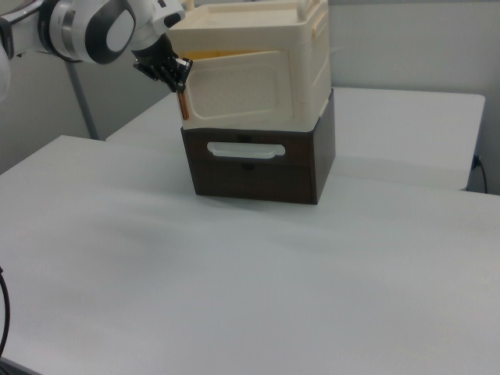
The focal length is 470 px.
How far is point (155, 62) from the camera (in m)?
0.921
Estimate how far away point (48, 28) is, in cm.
75.9
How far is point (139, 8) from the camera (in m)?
0.811
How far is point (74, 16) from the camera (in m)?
0.738
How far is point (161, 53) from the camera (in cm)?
91.0
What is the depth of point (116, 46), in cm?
76.7
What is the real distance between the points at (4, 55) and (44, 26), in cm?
18.7
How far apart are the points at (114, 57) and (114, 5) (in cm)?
8.0
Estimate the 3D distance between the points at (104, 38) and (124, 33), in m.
0.043
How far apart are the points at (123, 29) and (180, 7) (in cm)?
14.8
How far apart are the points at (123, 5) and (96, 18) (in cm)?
5.4
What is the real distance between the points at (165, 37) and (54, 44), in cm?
21.4
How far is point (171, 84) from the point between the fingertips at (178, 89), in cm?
2.5
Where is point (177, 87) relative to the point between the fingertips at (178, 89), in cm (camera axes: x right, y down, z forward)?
0.3, 0.1, -3.1
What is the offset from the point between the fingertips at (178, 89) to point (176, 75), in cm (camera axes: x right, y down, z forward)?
0.4, -2.0, -4.8
